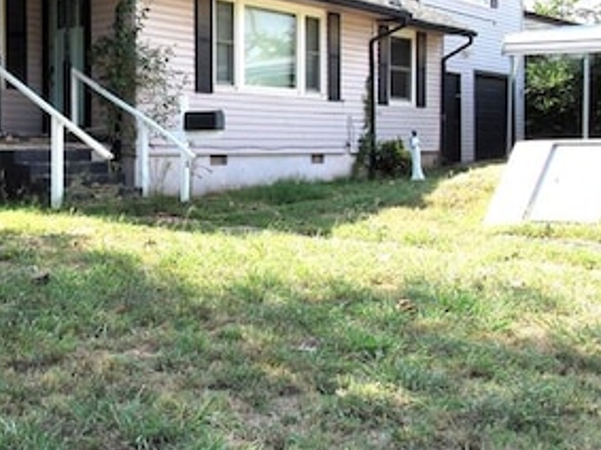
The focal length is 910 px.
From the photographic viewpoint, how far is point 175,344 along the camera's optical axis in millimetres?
4269

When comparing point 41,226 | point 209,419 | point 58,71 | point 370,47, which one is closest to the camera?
point 209,419

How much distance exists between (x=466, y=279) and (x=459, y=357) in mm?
1750

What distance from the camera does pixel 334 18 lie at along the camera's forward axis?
48.0 feet

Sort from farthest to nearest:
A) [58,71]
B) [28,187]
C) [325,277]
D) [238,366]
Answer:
[58,71] > [28,187] > [325,277] > [238,366]

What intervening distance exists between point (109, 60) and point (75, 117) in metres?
0.89

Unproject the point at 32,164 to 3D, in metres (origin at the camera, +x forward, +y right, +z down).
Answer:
(9.75, -2.92, -0.66)

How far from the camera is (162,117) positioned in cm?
1155

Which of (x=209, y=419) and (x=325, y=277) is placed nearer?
(x=209, y=419)

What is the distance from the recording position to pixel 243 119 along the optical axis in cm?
1310

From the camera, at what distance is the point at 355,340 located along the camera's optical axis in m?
4.45

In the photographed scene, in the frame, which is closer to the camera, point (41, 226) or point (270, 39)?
point (41, 226)

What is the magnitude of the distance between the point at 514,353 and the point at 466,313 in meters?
0.67

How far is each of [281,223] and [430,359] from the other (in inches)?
198

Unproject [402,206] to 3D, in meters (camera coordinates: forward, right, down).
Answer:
(10.70, 1.16, -0.22)

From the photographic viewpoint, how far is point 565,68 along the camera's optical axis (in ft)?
67.2

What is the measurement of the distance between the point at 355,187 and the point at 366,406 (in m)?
9.22

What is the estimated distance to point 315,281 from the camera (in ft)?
18.9

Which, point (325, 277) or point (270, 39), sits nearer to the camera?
point (325, 277)

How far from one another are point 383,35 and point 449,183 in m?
5.07

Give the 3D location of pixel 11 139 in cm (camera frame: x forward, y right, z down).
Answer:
(990, -322, -96)

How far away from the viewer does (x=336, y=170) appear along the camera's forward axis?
49.4ft

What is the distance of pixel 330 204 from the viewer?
10.8 metres
